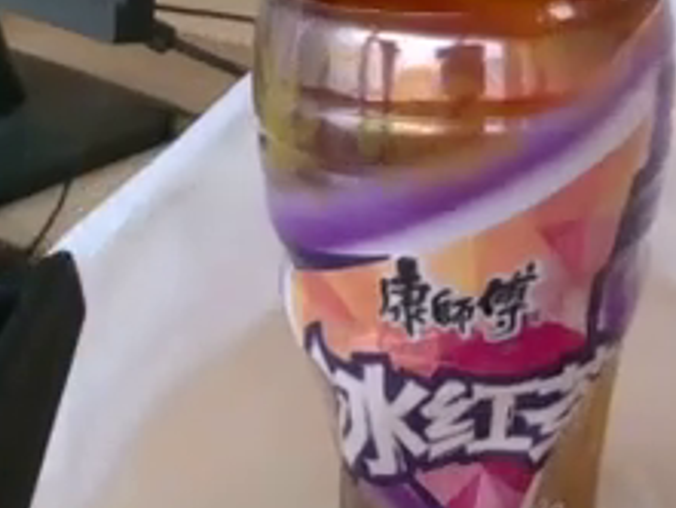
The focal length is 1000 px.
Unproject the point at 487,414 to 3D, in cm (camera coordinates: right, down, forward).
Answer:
(2.3, 2.4, 14.8)

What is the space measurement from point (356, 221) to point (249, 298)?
0.082 m

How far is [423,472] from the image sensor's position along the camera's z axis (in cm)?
15.7

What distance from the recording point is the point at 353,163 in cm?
13.5

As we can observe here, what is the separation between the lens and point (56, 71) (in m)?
0.647

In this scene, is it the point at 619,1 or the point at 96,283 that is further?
the point at 96,283

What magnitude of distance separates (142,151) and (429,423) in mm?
435

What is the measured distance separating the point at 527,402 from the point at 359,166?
0.145 ft

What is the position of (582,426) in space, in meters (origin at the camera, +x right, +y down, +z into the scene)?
(0.040, 0.028, 0.160)

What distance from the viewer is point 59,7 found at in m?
0.406

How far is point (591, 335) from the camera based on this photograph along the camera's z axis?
5.80 inches

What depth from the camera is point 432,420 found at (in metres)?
0.150

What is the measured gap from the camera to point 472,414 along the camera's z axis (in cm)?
14.8

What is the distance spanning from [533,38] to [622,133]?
0.061ft

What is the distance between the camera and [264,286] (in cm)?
21.7
